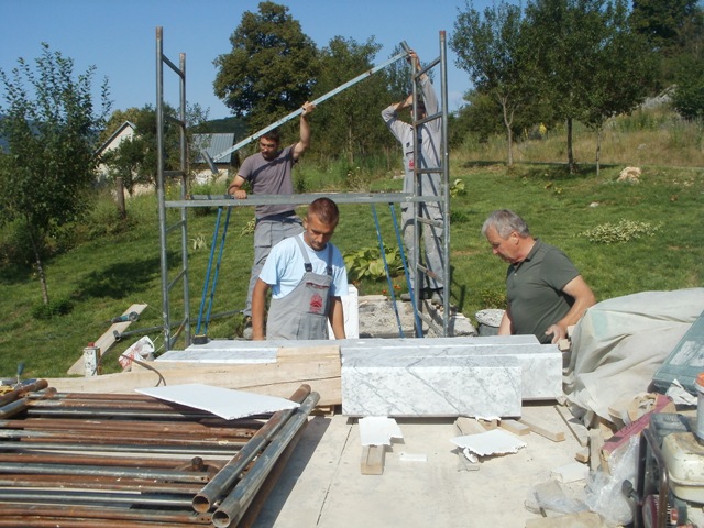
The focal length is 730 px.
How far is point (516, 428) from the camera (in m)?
3.361
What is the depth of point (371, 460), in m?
3.043
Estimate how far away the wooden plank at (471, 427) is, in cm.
337.2
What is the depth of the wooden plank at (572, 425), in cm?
337.1
